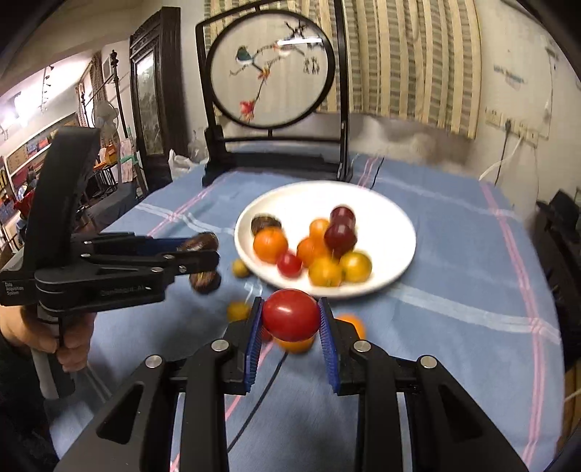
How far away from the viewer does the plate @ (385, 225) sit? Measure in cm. 32.8 cm
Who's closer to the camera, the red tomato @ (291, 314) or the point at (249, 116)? the red tomato @ (291, 314)
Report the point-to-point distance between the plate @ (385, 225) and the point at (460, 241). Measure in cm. 14.5 cm
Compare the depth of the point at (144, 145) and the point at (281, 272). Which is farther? the point at (144, 145)
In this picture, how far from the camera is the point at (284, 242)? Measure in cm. 27.6 cm
